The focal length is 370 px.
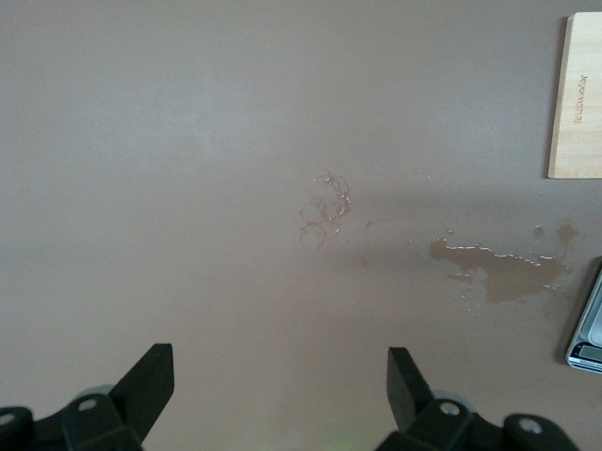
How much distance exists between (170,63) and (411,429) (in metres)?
0.605

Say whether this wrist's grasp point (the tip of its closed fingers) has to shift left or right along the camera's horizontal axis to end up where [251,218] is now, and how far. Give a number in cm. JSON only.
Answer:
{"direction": "left", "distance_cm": 7.6}

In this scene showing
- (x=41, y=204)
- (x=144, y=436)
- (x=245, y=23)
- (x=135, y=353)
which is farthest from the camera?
(x=135, y=353)

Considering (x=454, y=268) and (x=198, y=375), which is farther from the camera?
(x=198, y=375)

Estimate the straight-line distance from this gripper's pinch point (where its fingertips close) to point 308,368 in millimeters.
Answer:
528

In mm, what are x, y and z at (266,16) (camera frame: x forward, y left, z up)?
(545, 56, 321)

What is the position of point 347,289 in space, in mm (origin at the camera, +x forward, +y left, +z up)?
(627, -75, -104)

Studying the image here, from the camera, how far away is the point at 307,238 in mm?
610

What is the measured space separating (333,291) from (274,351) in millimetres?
155

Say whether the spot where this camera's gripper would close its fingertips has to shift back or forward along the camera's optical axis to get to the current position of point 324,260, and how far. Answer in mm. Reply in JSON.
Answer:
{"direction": "forward", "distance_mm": 453}

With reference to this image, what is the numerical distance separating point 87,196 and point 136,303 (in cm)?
20.0

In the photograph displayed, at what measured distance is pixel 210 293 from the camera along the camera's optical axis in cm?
63.1

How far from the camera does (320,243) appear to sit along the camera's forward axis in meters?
0.612

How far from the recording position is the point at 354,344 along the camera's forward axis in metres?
0.647

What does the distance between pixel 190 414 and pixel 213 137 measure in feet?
1.669

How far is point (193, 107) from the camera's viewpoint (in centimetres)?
57.2

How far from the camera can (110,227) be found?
24.05 inches

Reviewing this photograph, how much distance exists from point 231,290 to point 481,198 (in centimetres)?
44.4

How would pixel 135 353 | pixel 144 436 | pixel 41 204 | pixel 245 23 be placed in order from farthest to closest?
1. pixel 135 353
2. pixel 41 204
3. pixel 245 23
4. pixel 144 436

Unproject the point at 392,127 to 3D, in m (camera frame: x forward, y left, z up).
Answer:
(0.574, -0.140, 0.161)

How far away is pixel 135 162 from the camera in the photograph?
58.9 centimetres

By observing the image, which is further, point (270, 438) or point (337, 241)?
point (270, 438)

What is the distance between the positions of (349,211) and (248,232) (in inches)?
6.71

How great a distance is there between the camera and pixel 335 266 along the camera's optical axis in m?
0.619

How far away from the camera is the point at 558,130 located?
565 mm

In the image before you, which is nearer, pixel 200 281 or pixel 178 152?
pixel 178 152

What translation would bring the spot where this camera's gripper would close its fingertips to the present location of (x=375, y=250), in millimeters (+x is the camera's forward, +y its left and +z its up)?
(449, -131, 27)
